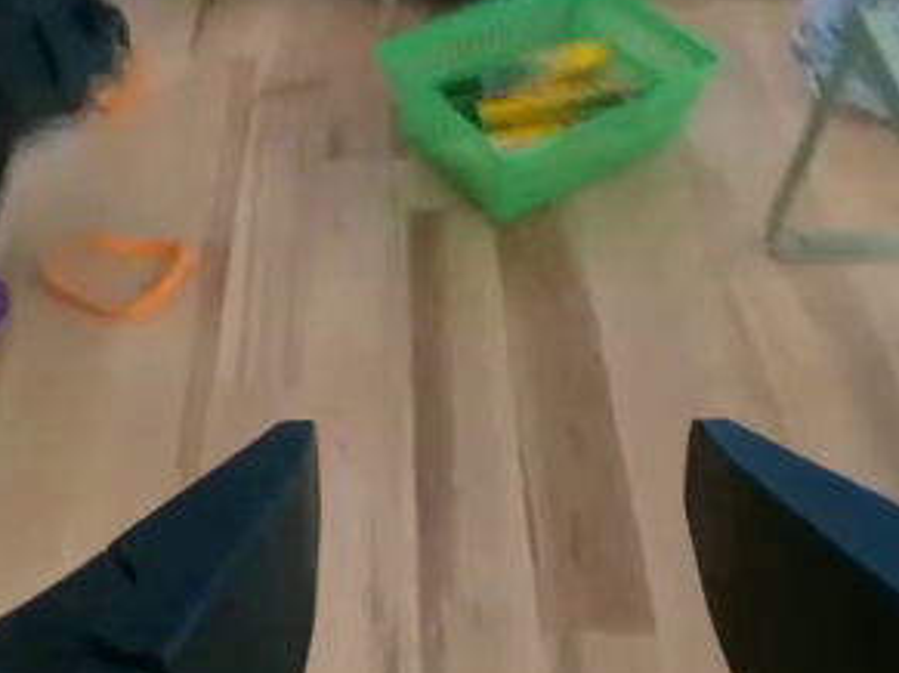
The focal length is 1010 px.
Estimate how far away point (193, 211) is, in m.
0.52
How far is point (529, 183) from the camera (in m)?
0.50
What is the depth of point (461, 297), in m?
0.48
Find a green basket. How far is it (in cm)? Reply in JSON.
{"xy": [576, 7], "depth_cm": 59.0}
